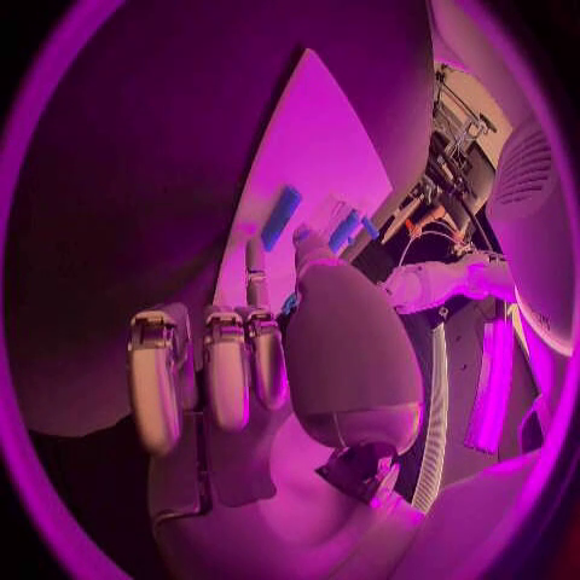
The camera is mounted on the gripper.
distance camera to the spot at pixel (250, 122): 6.8 centimetres
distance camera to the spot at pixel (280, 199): 12.1 centimetres
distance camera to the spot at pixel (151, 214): 6.8 centimetres
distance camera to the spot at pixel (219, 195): 9.1 centimetres
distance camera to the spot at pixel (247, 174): 9.2 centimetres
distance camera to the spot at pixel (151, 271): 9.3 centimetres
